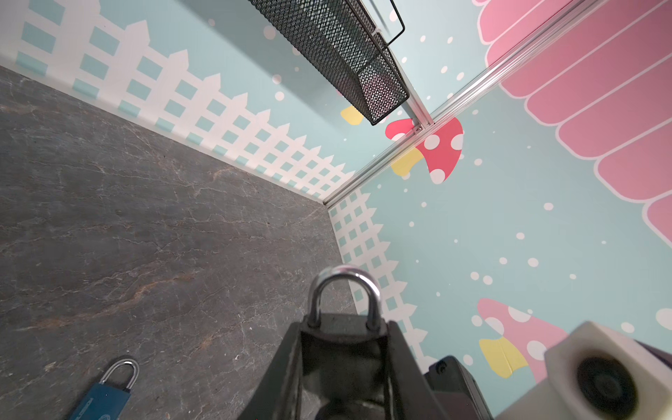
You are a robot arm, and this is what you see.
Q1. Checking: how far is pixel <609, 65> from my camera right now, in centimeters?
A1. 51.2

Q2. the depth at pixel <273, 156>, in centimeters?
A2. 66.9

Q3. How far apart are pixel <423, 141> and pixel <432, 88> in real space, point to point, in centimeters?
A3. 14.9

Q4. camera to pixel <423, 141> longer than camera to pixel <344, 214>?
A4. no

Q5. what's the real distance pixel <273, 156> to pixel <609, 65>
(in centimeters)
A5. 81.2

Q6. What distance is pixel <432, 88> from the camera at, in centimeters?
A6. 65.3

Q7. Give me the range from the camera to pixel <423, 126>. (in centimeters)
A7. 72.2

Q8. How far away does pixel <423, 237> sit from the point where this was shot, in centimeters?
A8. 66.7

